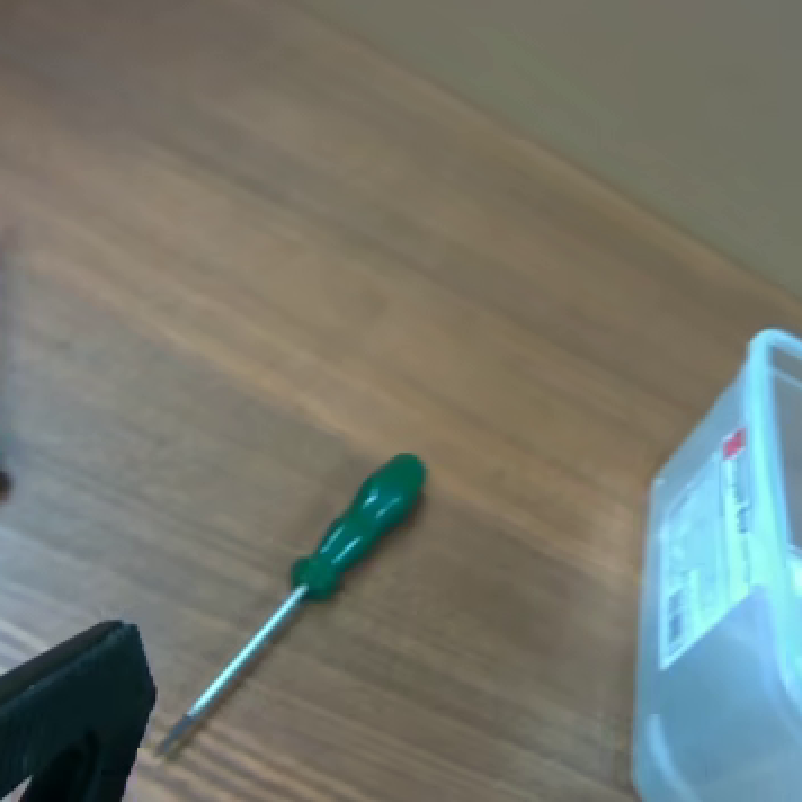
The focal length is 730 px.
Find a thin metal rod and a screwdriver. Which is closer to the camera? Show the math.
Thin metal rod: pixel (269, 629), depth ≈ 23.6 cm
Screwdriver: pixel (386, 498), depth ≈ 28.0 cm
Depths: 23.6 < 28.0
Closer: thin metal rod
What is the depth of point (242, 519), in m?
0.26
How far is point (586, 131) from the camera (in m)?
0.59
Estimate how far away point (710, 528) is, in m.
0.29
